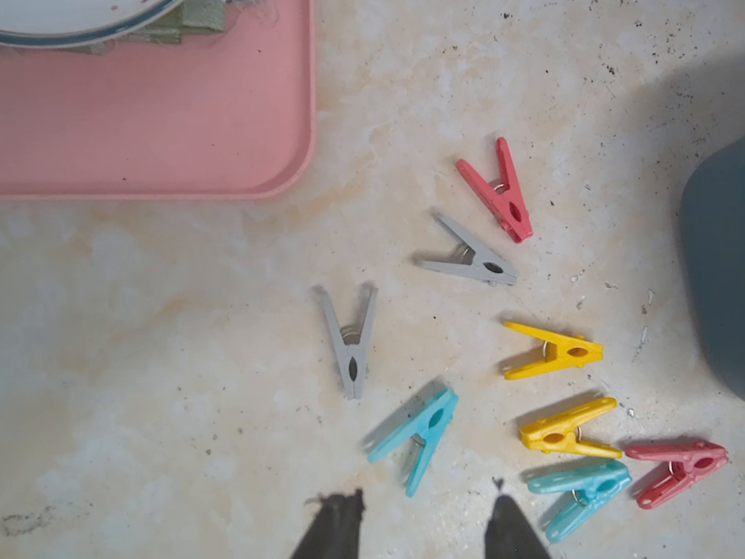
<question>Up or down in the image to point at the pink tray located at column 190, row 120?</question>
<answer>up</answer>
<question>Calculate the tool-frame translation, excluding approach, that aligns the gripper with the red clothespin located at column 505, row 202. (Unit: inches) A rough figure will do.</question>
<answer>2 to the right; 0 up</answer>
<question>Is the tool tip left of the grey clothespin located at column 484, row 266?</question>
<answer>yes</answer>
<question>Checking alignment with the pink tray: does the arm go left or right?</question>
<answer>left</answer>
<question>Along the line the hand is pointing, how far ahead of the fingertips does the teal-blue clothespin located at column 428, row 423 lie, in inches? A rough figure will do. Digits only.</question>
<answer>4</answer>
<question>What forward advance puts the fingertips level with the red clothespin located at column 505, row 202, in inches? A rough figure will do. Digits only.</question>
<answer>6</answer>
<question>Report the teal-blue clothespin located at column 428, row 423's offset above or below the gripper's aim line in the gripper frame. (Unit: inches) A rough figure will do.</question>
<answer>3 down</answer>
